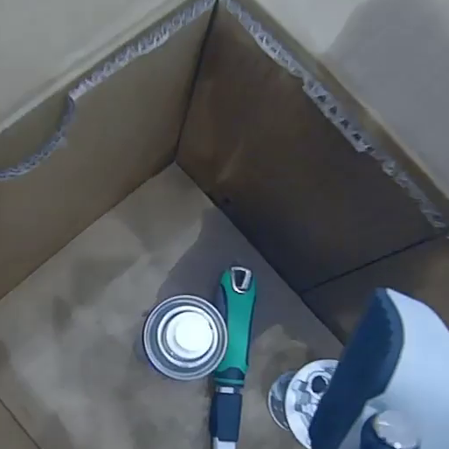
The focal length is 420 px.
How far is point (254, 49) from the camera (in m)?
0.186
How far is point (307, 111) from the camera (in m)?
0.189
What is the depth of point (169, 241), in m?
0.321
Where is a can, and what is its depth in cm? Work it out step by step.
Position in the image: (186, 329)
Edge pixels: (142, 337), (226, 337)
Apparent size = 226 − 142 = 84 px
Actual size ≈ 5.7 cm
Distance = focal length × actual size / apparent size = 420 × 5.7 / 84 = 28.5 cm
